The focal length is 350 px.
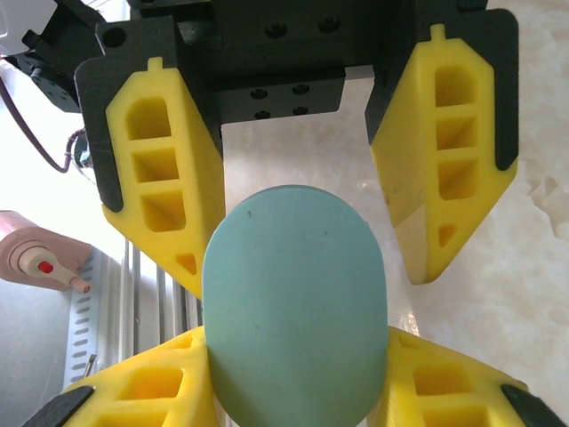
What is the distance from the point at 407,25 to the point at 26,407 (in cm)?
44.8

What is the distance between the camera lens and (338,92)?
0.136 meters

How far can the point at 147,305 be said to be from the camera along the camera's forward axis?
1.090ft

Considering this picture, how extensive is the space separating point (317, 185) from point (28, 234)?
26.8 cm

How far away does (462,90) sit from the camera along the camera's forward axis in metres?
0.090

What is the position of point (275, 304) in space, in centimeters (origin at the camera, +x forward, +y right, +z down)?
(7.2, -0.2, 1.8)

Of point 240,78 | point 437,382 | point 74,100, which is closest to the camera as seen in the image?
point 437,382

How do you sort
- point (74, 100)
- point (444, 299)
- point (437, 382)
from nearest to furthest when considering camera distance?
point (437, 382), point (444, 299), point (74, 100)

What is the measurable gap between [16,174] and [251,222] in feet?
1.857

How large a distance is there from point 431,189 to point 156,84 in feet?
0.244

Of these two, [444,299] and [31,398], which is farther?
[31,398]

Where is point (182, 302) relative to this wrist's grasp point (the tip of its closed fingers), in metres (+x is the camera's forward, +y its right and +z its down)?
(0.227, -0.094, 0.043)

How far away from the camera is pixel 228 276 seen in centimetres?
7.3

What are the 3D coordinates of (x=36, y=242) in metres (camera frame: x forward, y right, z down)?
(0.320, -0.229, 0.023)

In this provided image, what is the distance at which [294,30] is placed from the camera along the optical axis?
108mm

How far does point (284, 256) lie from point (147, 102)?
53 millimetres

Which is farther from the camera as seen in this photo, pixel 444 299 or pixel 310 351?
pixel 444 299

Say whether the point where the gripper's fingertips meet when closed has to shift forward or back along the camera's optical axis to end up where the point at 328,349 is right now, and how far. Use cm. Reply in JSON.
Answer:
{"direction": "back", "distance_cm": 2.1}

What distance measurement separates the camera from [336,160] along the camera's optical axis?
322mm

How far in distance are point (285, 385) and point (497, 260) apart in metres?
0.230

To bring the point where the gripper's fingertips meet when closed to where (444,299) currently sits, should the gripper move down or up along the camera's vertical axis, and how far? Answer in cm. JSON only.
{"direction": "down", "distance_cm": 2.4}

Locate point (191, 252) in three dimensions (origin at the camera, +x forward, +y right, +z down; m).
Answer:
(0.090, -0.024, 0.009)

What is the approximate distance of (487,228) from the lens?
257 millimetres

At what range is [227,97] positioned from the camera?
0.130 metres

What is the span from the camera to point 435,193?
89mm

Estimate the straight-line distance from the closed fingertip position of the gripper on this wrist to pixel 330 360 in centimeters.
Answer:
2.3

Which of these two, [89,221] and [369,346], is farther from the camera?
[89,221]
